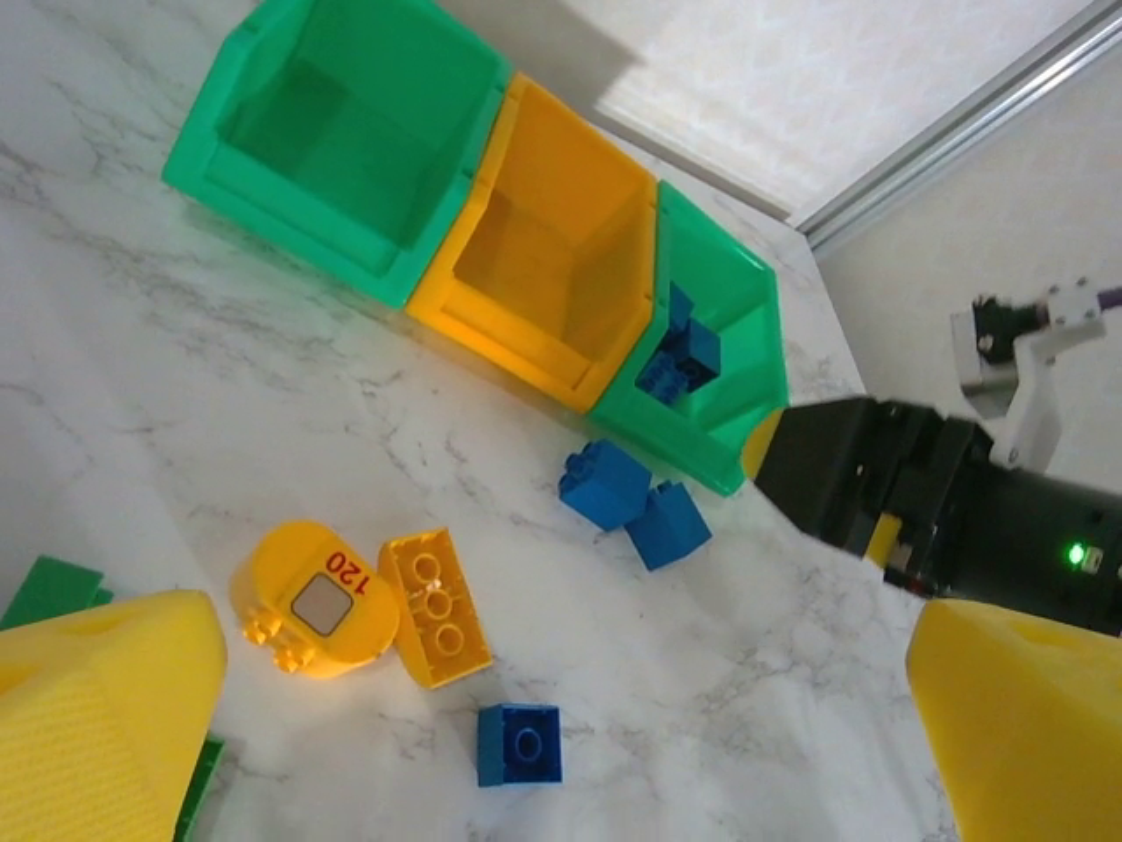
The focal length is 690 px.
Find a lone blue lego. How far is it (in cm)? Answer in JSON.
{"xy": [519, 744], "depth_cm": 29.6}
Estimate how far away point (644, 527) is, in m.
0.406
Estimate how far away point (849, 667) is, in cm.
49.4
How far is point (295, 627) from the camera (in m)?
0.248
